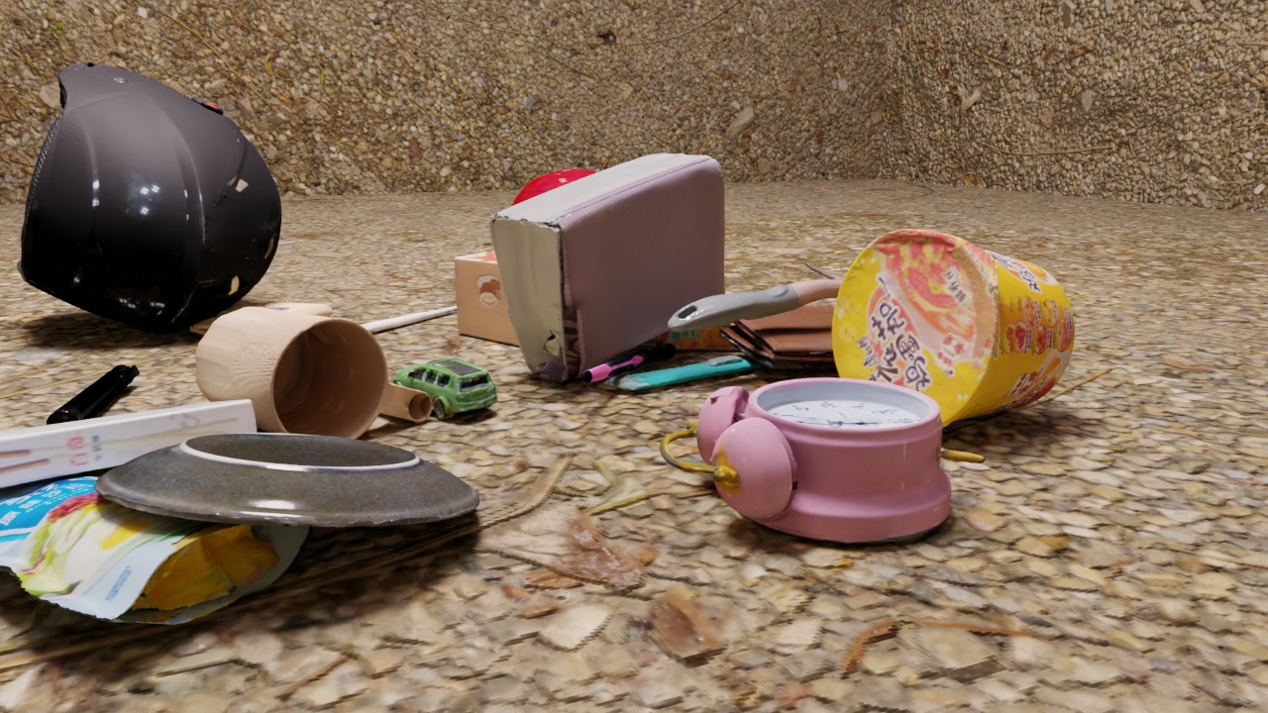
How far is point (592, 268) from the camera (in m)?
0.71
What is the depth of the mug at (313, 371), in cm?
61.7
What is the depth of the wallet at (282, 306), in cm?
90.8
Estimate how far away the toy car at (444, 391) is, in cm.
66.1
